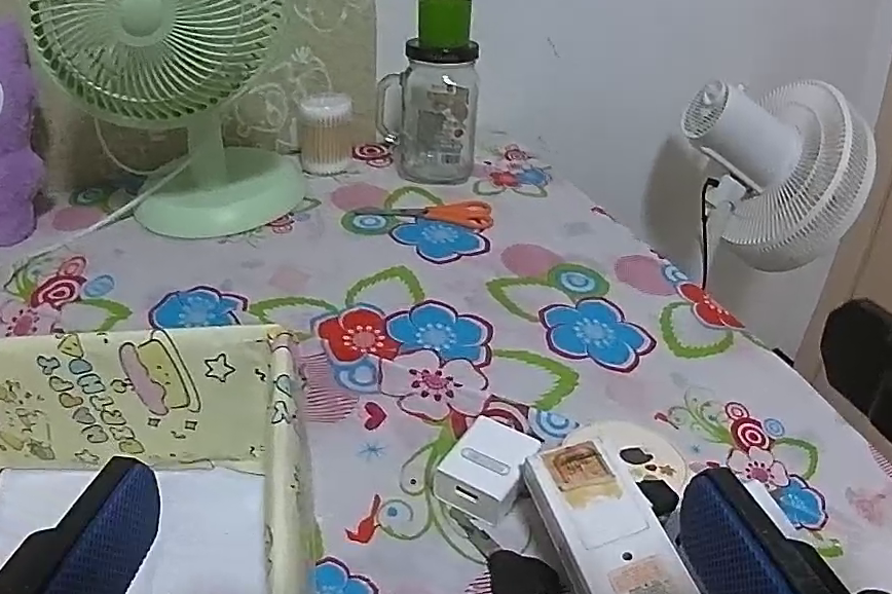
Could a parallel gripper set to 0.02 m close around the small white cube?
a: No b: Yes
a

